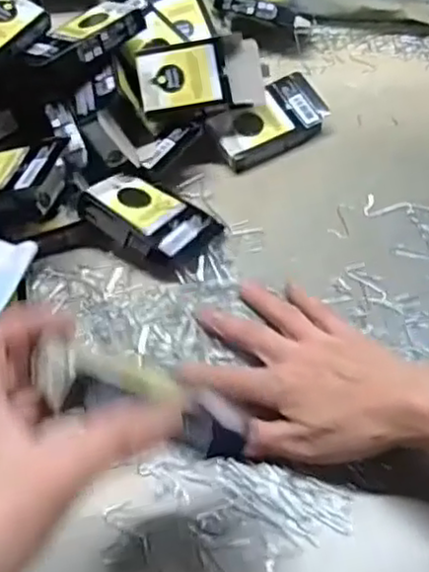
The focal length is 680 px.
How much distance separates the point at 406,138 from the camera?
0.568 metres

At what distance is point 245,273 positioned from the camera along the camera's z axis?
49.4 cm

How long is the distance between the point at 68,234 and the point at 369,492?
28.2 cm

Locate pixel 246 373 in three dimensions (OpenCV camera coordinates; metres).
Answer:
(0.019, 0.051, 0.402)

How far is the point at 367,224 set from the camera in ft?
1.677

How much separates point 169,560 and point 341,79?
45.8cm

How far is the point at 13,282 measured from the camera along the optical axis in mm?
452

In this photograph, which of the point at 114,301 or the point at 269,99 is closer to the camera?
the point at 114,301

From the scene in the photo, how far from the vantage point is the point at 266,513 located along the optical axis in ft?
1.262

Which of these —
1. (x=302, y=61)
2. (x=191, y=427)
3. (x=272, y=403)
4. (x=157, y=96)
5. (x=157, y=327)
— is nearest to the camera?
(x=191, y=427)

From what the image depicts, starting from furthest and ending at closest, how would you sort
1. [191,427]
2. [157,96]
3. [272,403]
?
1. [157,96]
2. [272,403]
3. [191,427]

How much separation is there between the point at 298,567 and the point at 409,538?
60 millimetres

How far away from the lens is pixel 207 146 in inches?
22.81

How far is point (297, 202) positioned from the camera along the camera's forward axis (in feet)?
1.761

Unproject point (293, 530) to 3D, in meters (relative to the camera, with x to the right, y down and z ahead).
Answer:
(0.043, 0.130, 0.377)

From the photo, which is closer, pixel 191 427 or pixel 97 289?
pixel 191 427

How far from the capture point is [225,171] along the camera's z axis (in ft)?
1.877

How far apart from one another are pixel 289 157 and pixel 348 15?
0.217 m

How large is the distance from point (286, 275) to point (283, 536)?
0.176m

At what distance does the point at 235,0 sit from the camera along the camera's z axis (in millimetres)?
654

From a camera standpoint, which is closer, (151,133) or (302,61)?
(151,133)

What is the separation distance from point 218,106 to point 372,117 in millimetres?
149

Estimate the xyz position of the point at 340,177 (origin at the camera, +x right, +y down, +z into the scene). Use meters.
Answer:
(0.104, -0.089, 0.547)
